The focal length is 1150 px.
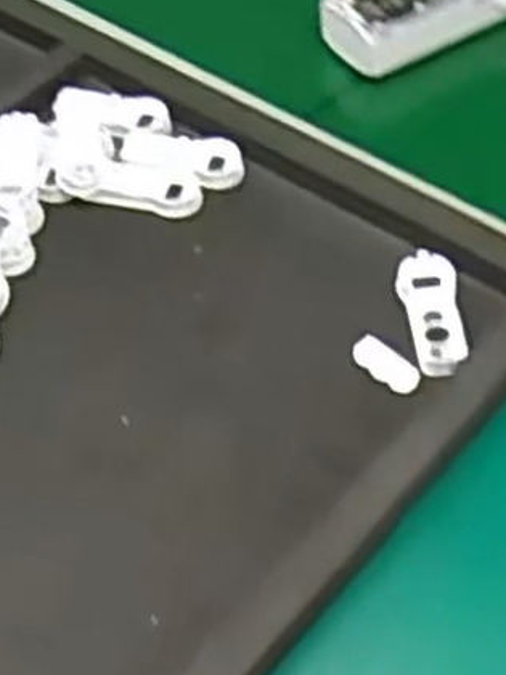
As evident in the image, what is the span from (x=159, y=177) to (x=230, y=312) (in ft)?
0.264

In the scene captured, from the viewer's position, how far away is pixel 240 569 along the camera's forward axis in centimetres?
40.8

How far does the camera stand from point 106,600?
0.398 meters

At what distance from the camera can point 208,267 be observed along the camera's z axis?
49.8 centimetres

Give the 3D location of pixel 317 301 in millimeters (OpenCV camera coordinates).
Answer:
(27, -15, 481)

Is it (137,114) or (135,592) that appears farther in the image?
(137,114)

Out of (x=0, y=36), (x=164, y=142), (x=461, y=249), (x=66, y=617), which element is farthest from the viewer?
(x=0, y=36)

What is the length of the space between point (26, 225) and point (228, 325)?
100mm

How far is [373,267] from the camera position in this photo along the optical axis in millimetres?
488

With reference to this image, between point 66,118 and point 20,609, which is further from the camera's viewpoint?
point 66,118

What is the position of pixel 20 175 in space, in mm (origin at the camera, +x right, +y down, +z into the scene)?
(-104, -72, 517)

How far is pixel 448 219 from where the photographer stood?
19.43 inches

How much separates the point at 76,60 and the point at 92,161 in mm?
75

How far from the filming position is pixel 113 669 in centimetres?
37.9

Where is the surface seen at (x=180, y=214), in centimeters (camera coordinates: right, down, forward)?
(-3.2, -5.4, 51.6)

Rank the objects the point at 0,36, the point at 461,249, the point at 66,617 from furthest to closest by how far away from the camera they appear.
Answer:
the point at 0,36 > the point at 461,249 > the point at 66,617

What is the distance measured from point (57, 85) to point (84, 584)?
0.851ft

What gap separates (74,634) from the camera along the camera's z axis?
0.389 meters

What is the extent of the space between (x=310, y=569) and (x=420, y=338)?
0.120 m

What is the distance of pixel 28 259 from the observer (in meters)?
0.496

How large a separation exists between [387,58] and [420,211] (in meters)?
0.114

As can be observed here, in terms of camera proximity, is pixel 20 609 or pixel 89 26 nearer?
pixel 20 609

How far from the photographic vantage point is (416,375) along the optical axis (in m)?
0.455
